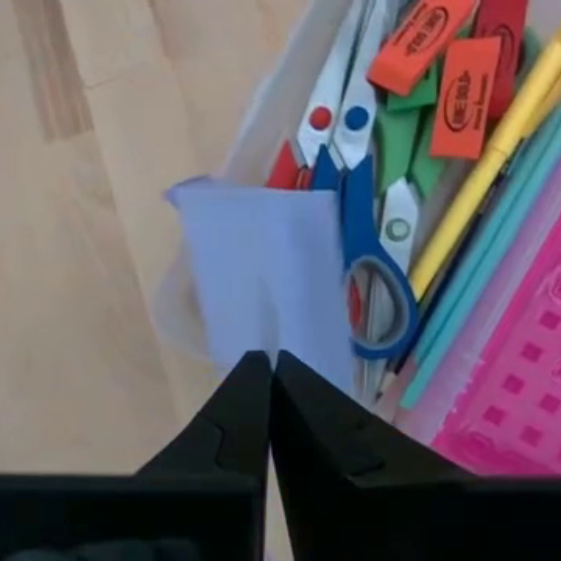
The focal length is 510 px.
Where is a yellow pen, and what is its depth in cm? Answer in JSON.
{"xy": [550, 77], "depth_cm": 21.2}
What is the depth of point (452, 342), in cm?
22.5
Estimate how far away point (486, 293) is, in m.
0.226
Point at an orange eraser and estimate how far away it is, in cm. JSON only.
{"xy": [471, 56], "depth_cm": 21.0}
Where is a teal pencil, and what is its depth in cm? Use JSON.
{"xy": [499, 232], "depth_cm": 22.1}
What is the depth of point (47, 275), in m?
0.260
